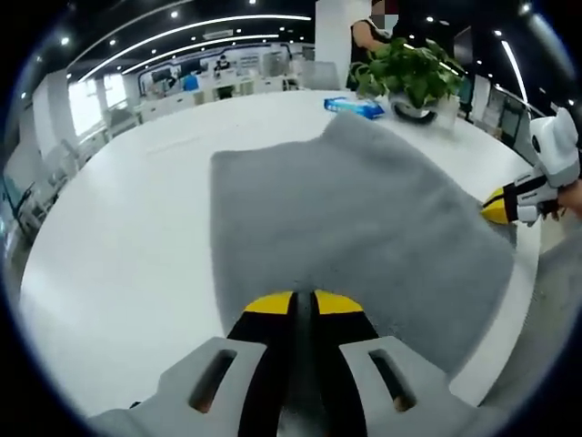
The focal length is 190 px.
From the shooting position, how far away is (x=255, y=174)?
0.216 metres

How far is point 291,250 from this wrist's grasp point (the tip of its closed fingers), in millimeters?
27

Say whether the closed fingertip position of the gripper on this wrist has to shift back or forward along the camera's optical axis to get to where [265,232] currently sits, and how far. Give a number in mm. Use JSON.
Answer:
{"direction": "forward", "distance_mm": 33}

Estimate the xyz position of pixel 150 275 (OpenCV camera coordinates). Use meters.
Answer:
(-0.131, 0.057, 0.126)

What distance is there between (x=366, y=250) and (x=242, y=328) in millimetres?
98

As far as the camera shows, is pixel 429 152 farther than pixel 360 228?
Yes

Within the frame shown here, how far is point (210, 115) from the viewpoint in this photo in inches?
21.87

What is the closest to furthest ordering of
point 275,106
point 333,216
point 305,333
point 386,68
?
point 305,333
point 333,216
point 386,68
point 275,106

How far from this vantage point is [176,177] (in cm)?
24.5

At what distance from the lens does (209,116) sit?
0.534m

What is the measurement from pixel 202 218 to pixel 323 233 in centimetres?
12.3

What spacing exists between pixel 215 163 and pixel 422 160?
26.3 centimetres

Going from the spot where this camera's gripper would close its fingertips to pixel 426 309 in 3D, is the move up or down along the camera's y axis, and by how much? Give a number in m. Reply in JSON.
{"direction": "down", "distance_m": 0.019}

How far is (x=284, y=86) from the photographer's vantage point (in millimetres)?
2325

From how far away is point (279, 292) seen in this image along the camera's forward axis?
0.119m

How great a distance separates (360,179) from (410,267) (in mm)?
99

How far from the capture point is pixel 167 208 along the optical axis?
0.192 meters

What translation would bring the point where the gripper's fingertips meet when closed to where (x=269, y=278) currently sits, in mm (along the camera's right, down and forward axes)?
(-17, -4, 4)

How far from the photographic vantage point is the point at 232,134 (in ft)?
1.221

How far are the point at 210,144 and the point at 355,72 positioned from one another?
53.3 cm

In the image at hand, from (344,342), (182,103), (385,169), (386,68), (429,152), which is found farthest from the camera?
(182,103)

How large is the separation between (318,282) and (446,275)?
0.100 m

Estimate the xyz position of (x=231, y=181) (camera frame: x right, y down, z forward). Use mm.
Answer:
(-78, -34, 216)

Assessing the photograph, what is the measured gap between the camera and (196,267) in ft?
0.453

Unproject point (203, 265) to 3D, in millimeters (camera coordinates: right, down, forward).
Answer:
(-78, 44, 140)

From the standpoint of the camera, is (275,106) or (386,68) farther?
(275,106)

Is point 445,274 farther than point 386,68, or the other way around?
point 386,68
